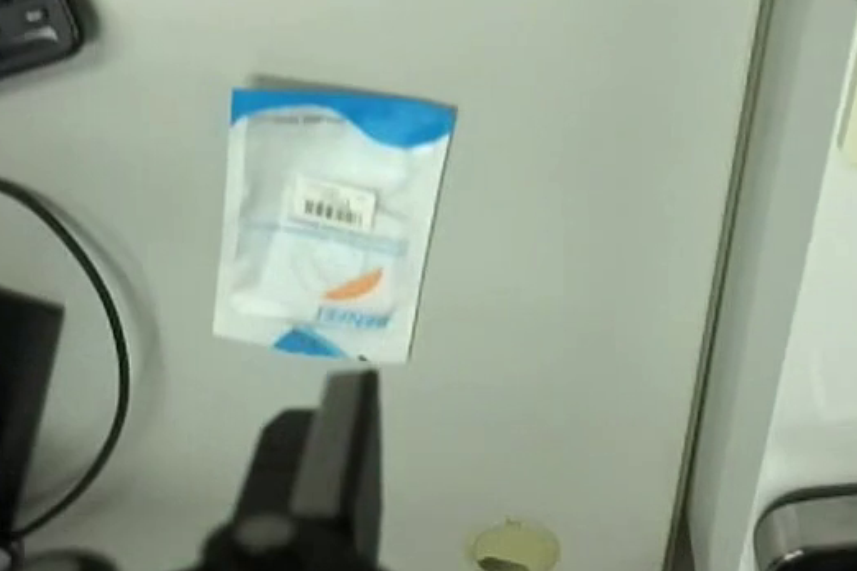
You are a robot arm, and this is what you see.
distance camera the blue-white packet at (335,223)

78cm

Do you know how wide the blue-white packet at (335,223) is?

14cm

